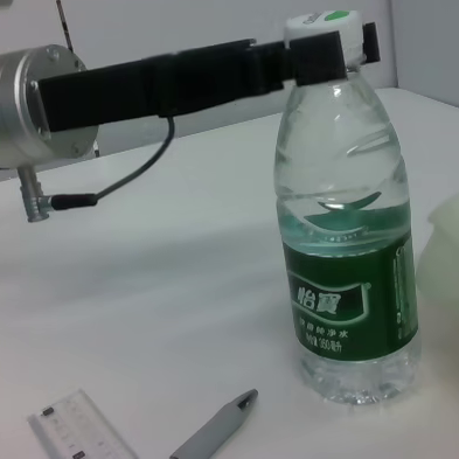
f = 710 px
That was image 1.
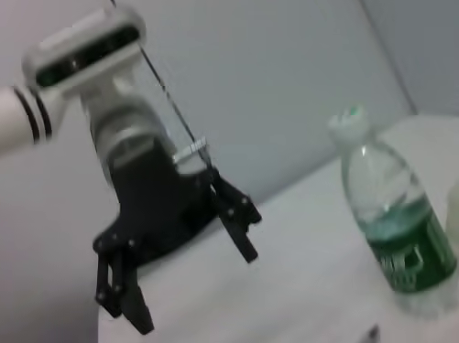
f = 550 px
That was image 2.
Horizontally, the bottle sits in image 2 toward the right.
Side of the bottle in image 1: right.
